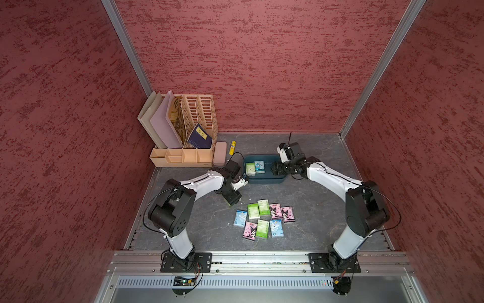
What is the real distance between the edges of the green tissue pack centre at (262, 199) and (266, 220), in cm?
9.7
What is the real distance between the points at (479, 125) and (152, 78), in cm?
130.3
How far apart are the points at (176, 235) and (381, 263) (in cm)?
85.5
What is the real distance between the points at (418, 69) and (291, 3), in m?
0.572
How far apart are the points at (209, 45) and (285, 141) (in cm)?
70.2
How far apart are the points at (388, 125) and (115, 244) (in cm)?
135.2
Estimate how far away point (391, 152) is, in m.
0.858
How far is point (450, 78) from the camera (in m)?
0.609
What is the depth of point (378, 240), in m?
0.826
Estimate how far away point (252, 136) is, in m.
1.224
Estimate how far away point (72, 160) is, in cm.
58.4
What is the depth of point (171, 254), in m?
0.643
